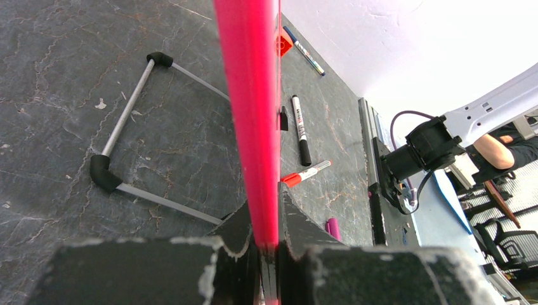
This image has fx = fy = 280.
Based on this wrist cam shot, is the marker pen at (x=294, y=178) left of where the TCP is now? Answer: no
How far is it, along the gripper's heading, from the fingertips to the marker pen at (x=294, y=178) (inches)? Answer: 4.0
